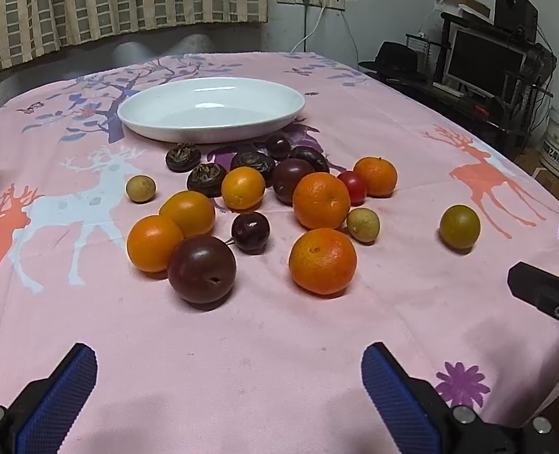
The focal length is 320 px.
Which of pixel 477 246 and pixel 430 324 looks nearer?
pixel 430 324

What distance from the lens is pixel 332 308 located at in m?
0.194

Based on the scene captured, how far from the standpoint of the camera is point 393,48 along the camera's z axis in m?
1.243

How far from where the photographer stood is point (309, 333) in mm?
177

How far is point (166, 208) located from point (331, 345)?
14.8cm

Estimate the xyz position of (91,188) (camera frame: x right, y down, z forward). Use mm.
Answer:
(-187, -43, 286)

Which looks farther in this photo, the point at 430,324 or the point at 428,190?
the point at 428,190

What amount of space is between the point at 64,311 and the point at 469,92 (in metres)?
1.808

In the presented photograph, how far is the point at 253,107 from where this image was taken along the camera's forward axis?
1.552ft

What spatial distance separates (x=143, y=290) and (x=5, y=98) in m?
1.327

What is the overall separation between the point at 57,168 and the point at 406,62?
1422 millimetres

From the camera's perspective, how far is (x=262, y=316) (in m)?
0.186

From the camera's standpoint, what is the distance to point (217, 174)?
28.3cm

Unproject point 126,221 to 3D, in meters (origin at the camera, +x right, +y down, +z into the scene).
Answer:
(-0.127, -0.006, 0.250)

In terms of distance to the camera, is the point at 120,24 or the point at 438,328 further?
the point at 120,24

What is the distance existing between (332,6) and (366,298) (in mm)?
1510

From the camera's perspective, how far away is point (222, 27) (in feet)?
3.743

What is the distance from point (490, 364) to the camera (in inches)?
6.11

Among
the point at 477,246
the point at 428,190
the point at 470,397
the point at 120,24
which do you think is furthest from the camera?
the point at 120,24

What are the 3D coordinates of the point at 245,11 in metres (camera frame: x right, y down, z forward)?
(-0.096, -0.829, 1.041)

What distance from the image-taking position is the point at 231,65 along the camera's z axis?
0.743m

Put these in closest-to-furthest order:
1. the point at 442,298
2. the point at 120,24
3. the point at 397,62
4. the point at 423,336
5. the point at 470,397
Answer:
the point at 470,397 < the point at 423,336 < the point at 442,298 < the point at 120,24 < the point at 397,62

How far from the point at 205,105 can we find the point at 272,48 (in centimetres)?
100.1
